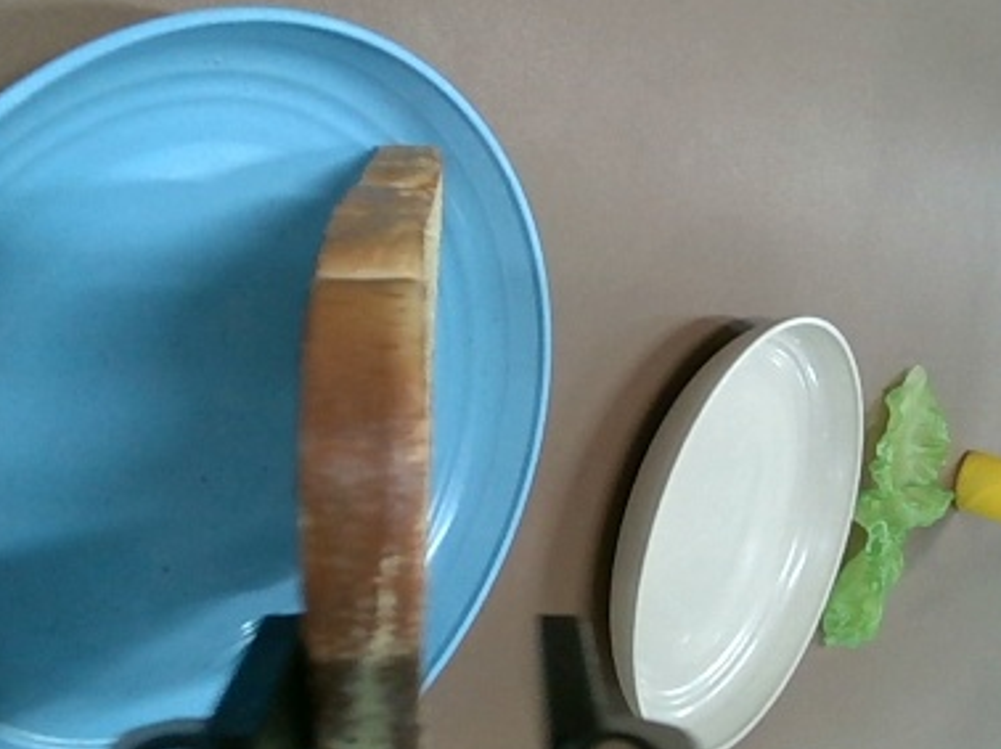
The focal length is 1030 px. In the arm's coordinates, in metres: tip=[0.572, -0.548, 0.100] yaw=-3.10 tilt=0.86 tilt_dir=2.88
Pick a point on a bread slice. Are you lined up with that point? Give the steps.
Bread slice: at (364, 438)
Where the gripper would land if lowered vertically: (109, 477)
Error right in the picture ≈ -0.014 m, after correcting for the viewing angle (in raw pixels, the point is right of the landing spot)
Error up in the picture ≈ 0.049 m
Picture right, in the arm's axes = (cos(yaw), sin(yaw)) = (cos(-3.10), sin(-3.10)) = (-0.999, -0.042)
Picture up, in the arm's axes = (-sin(yaw), cos(yaw)) = (0.042, -0.999)
Move = error right × picture right + error up × picture up = -0.014 × (-0.999, -0.042) + 0.049 × (0.042, -0.999) = (0.016, -0.048) m
Target = tip + move = (0.572, -0.548) + (0.016, -0.048) = (0.588, -0.596) m
Length of the move = √(0.016² + (-0.048)²) = 0.051 m
Lined up (within 0.02 m)? 0.051 ≥ 0.02, so no
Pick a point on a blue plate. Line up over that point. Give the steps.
Blue plate: at (30, 517)
Where the gripper would land if lowered vertically: (109, 477)
Error right in the picture ≈ -0.019 m
Error up in the picture ≈ -0.002 m
Picture right, in the arm's axes = (cos(yaw), sin(yaw)) = (cos(-3.10), sin(-3.10)) = (-0.999, -0.042)
Picture up, in the arm's axes = (-sin(yaw), cos(yaw)) = (0.042, -0.999)
Move = error right × picture right + error up × picture up = -0.019 × (-0.999, -0.042) + (-0.002) × (0.042, -0.999) = (0.019, 0.003) m
Target = tip + move = (0.572, -0.548) + (0.019, 0.003) = (0.591, -0.545) m
Length of the move = √(0.019² + 0.003²) = 0.019 m
Lined up before the move (within 0.02 m)? 0.019 < 0.02, so yes
